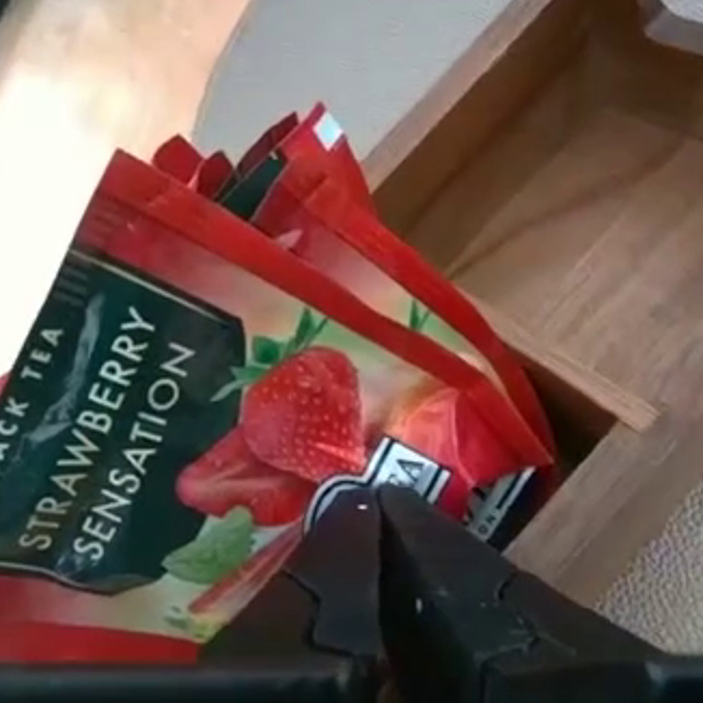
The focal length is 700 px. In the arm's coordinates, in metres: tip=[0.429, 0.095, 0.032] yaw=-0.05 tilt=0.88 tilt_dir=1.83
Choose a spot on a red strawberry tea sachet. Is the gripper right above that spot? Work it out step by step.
Red strawberry tea sachet: at (221, 395)
Where the gripper would land: (370, 503)
Offset right in the picture ≈ -0.016 m
Offset up in the picture ≈ 0.011 m
Picture right, in the arm's axes = (cos(yaw), sin(yaw)) = (cos(-0.05), sin(-0.05)) = (0.999, -0.050)
Picture up, in the arm's axes = (-sin(yaw), cos(yaw)) = (0.050, 0.999)
Move = offset right × picture right + offset up × picture up = -0.016 × (0.999, -0.050) + 0.011 × (0.050, 0.999) = (-0.015, 0.012) m
New position = tip + move = (0.429, 0.095) + (-0.015, 0.012) = (0.414, 0.107) m
Length of the move = √((-0.015)² + 0.012²) = 0.019 m
Lined up (within 0.02 m)? 0.019 < 0.02, so yes
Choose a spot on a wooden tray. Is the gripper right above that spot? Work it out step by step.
Wooden tray: at (641, 173)
Where the gripper would land: (370, 503)
Offset right in the picture ≈ 0.057 m
Offset up in the picture ≈ 0.078 m
Picture right, in the arm's axes = (cos(yaw), sin(yaw)) = (cos(-0.05), sin(-0.05)) = (0.999, -0.050)
Picture up, in the arm's axes = (-sin(yaw), cos(yaw)) = (0.050, 0.999)
Move = offset right × picture right + offset up × picture up = 0.057 × (0.999, -0.050) + 0.078 × (0.050, 0.999) = (0.061, 0.075) m
New position = tip + move = (0.429, 0.095) + (0.061, 0.075) = (0.490, 0.170) m
Length of the move = √(0.061² + 0.075²) = 0.097 m
Lined up (within 0.02 m)? 0.097 ≥ 0.02, so no
